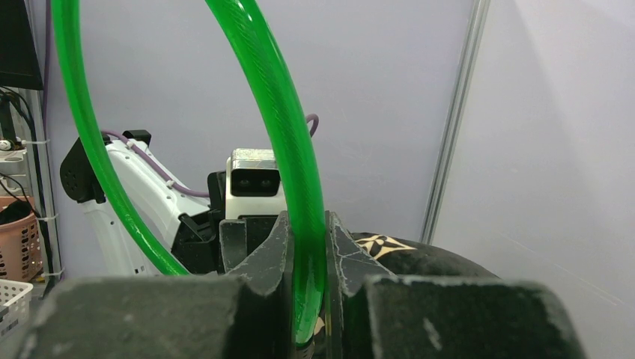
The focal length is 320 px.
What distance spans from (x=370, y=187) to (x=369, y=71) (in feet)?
1.062

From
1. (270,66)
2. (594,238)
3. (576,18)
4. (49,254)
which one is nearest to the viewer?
(270,66)

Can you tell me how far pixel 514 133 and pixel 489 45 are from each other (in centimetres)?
25.3

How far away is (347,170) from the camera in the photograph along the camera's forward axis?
913mm

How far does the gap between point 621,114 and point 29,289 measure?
3.799ft

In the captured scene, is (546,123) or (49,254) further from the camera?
(49,254)

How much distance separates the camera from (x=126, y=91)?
71.4 centimetres

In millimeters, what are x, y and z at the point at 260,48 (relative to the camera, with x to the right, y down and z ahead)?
(-16, -37, 91)

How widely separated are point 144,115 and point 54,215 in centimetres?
30.7

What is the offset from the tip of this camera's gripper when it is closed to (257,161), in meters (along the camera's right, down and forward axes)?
(-0.047, -0.033, 0.118)

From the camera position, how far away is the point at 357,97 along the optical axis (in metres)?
0.857

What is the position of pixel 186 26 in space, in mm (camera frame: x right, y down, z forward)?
(-284, -339, 706)

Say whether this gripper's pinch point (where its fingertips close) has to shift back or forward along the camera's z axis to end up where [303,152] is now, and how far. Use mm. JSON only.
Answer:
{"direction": "back", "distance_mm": 48}

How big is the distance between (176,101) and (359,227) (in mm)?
609

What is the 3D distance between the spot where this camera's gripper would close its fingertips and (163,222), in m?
0.325

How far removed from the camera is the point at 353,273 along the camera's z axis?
0.078 m

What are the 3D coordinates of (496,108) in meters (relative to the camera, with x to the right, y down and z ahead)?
(0.456, -0.182, 0.814)

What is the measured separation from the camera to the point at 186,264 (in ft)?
1.280

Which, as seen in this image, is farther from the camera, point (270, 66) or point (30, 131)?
point (30, 131)

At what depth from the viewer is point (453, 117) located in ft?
3.056

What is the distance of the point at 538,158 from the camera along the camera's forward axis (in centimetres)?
70.3

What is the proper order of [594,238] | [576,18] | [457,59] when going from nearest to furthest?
[594,238] < [576,18] < [457,59]

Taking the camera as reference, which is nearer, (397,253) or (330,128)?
(397,253)

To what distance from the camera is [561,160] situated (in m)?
0.657

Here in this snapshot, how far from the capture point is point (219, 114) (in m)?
0.780

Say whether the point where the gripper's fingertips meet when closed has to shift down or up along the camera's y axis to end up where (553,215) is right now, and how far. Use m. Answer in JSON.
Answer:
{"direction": "down", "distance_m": 0.055}

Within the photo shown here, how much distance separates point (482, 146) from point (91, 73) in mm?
947
